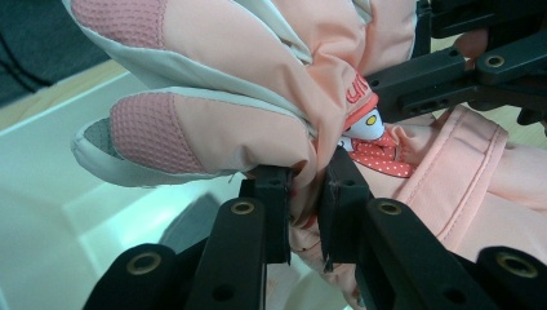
**Question:** What is the distance between the camera and pixel (x=207, y=171) (centimeters)? Just the number.
**Answer:** 8.4

**Question:** Please tell me the depth of pixel (x=125, y=80) as seen from the camera. (in centimeters) Just the number.
**Answer:** 26.0

**Question:** Q: distance between pixel (x=272, y=247) and pixel (x=222, y=80) (centimeters)? Just the number.
**Answer:** 4.9

**Question:** Am I right that pixel (x=222, y=80) is closer to the camera than pixel (x=185, y=231), or not?
**Answer:** Yes.

